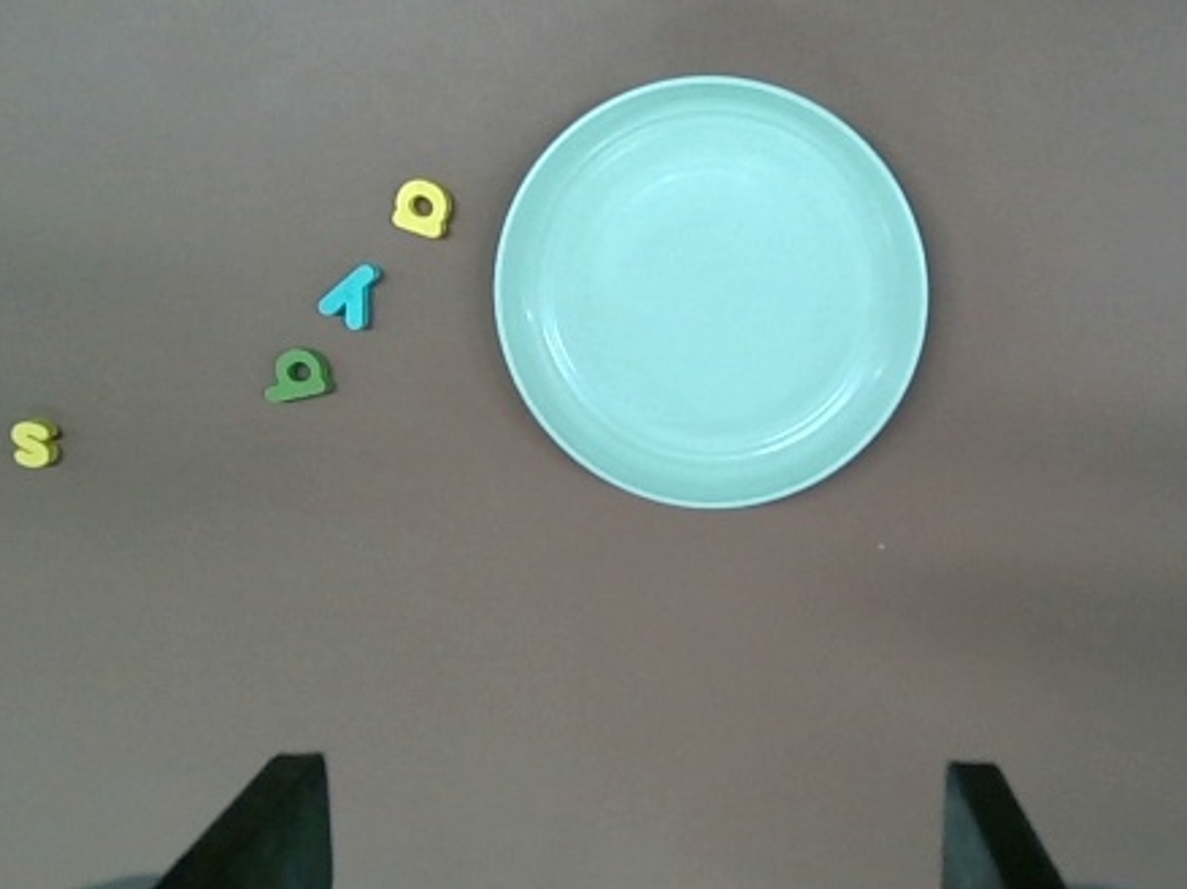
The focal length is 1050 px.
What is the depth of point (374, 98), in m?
0.494
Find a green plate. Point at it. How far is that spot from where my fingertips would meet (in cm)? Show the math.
Where the fingertips would meet: pixel (646, 784), depth: about 16.4 cm
Green plate: pixel (709, 293), depth: about 49.8 cm
Forward = object depth - fingertip depth = 49.8 - 16.4 = 33.4 cm
Right of the fingertips: about 0.8 cm
Down from the fingertips: about -11.2 cm
Straight-line distance = sqrt(forward^2 + right^2 + down^2) = sqrt(33.4^2 + 0.8^2 + (-11.2)^2) = 35.2 cm
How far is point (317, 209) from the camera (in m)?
0.508
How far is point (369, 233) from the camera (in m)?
0.509
